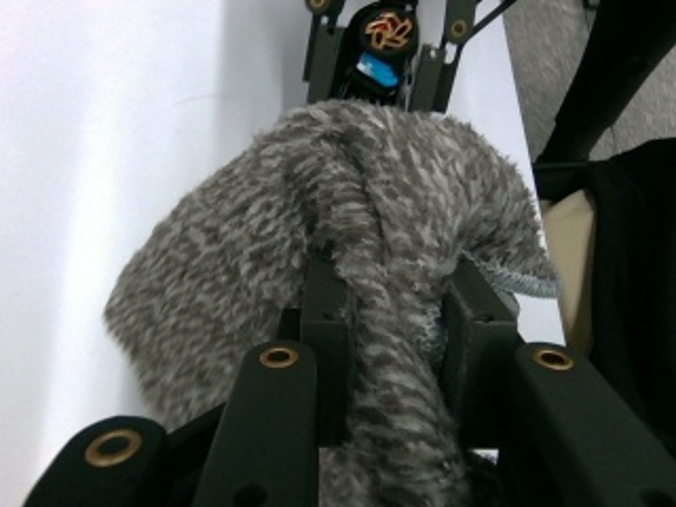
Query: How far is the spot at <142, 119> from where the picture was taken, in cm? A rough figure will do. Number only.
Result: 23
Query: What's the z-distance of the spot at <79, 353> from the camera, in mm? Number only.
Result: 193
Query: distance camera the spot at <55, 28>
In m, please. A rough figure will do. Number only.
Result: 0.24
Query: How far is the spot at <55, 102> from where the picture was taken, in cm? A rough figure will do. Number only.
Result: 23
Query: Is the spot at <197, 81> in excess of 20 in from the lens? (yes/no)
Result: no
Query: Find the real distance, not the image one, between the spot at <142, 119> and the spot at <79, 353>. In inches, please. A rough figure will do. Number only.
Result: 4
